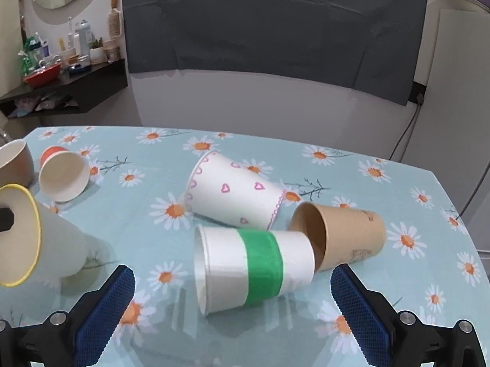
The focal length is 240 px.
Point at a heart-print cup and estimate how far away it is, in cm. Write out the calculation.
Location: (226, 193)
Opposite edges: (190, 174), (274, 219)
Span in pixels = √((274 - 190)² + (219 - 174)²) = 95 px
Actual span ≈ 9.3 cm
Distance = focal length × actual span / span in pixels = 240 × 9.3 / 95 = 23.5 cm
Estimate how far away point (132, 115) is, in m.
1.032
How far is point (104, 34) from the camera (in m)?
0.771
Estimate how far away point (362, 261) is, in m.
0.238
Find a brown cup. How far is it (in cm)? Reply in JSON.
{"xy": [341, 234], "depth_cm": 19.0}
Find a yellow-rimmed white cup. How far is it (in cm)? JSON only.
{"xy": [43, 247], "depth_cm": 12.1}
